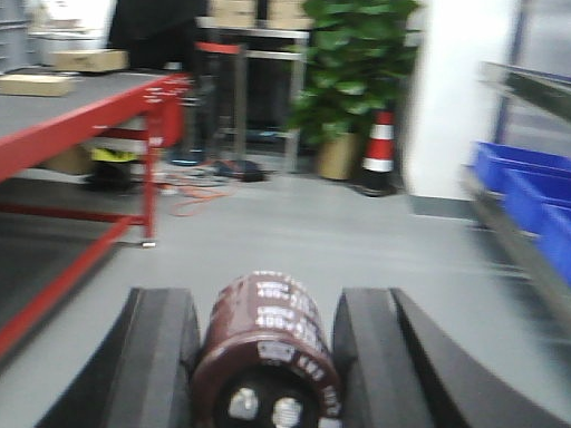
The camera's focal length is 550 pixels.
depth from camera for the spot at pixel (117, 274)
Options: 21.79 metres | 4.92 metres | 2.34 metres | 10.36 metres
2.34 metres
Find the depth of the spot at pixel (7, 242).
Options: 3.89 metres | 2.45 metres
2.45 metres
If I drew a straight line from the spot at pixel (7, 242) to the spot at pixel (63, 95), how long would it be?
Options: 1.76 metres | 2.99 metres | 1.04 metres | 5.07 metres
1.04 metres
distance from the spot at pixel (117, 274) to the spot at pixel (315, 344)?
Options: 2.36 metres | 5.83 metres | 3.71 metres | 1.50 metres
2.36 metres
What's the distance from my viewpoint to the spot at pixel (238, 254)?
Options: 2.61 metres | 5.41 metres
2.61 metres
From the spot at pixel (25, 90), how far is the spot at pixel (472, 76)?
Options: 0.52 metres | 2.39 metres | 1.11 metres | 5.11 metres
2.39 metres
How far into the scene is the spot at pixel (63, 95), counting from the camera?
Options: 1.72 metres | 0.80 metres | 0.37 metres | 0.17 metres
1.72 metres
